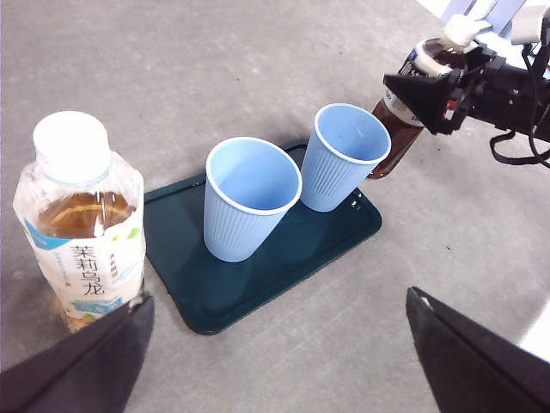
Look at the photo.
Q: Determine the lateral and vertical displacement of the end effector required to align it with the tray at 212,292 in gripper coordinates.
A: Left 6.7 centimeters, down 13.6 centimeters.
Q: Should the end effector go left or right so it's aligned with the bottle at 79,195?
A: Left.
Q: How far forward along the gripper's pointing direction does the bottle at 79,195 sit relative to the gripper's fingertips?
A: 7.6 centimeters.
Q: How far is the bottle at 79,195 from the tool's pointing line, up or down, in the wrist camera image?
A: Up 0.9 centimeters.
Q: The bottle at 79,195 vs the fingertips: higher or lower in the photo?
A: Higher.
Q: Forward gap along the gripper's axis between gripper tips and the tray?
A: 21.6 centimeters.
